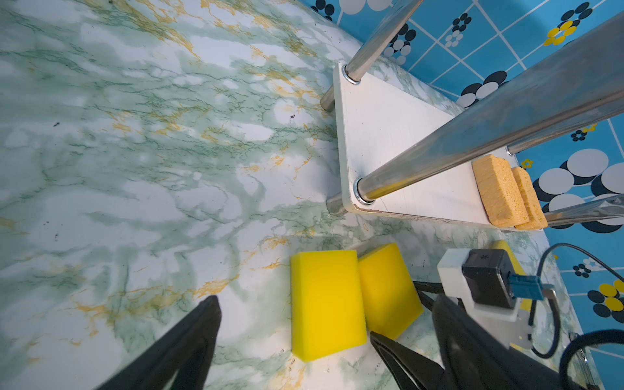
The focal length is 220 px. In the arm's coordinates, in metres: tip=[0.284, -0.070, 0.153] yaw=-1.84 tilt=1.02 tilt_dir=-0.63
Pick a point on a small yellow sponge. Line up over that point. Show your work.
Small yellow sponge: pixel (326, 291)
Going straight down, the gripper lands at: (246, 302)
Offset right in the image ≈ 0.070 m
Offset up in the image ≈ 0.009 m
Image right, in the arm's axes = (cos(yaw), sin(yaw)) = (cos(-1.84), sin(-1.84)) = (-0.266, -0.964)
Image up, in the arm's axes = (-sin(yaw), cos(yaw)) = (0.964, -0.266)
Move = offset right × image right + offset up × image up = 0.070 × (-0.266, -0.964) + 0.009 × (0.964, -0.266) = (-0.010, -0.070) m
Goal = tip + move = (0.284, -0.070) + (-0.010, -0.070) = (0.274, -0.140) m
Distance to move = √((-0.010)² + (-0.070)²) = 0.071 m
Lined up before moving (within 0.02 m)? 0.071 ≥ 0.02, so no
